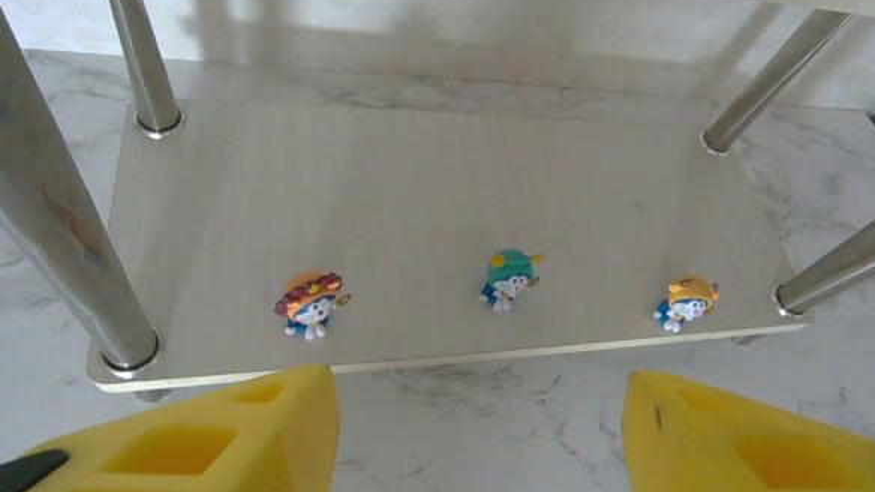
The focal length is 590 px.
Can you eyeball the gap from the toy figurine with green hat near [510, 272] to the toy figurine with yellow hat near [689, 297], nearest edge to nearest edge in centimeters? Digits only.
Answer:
9.2
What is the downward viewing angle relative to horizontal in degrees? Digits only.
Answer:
58
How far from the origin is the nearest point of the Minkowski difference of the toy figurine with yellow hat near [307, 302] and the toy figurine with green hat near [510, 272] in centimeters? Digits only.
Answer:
8.5
